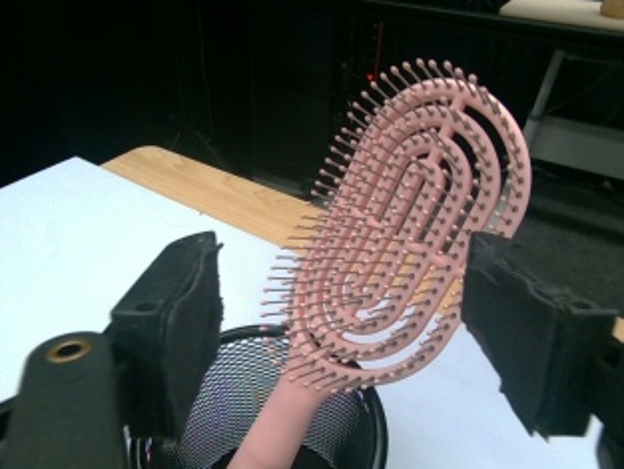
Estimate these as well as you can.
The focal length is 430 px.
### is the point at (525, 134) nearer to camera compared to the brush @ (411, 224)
no

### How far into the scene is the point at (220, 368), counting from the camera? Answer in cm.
19.1 cm

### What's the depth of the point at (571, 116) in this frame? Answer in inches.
56.7 in

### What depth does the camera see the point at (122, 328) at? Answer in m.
0.064 m

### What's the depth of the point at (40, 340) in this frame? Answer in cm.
29.7 cm

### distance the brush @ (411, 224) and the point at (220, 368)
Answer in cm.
10.4 cm

